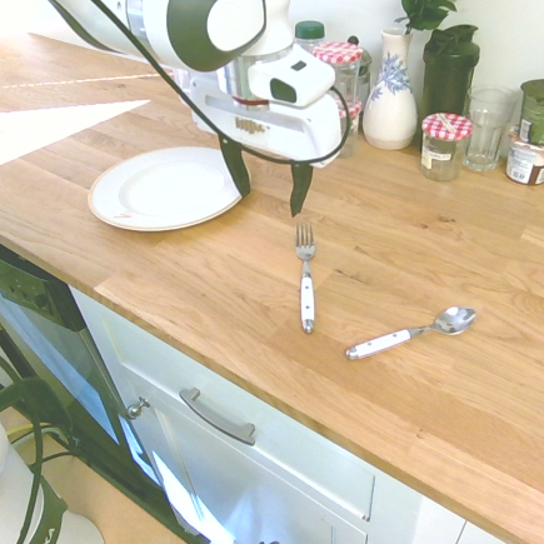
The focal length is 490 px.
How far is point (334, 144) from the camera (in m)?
0.549
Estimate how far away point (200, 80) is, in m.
0.576
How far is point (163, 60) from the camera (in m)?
0.435
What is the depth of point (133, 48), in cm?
43.6
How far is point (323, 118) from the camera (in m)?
0.520
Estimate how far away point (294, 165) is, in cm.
58.8
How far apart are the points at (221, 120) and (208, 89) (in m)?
0.039
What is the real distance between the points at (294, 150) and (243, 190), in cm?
13.6
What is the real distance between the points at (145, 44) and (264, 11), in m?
0.108
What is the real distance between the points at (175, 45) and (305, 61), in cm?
16.0
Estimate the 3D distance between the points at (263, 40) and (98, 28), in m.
0.148
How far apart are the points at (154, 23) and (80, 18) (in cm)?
9.2
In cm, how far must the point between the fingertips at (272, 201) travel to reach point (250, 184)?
4.2
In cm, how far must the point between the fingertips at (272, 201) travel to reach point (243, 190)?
4.2
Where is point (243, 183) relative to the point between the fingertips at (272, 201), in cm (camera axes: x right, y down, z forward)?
-3.8, -2.5, -0.3
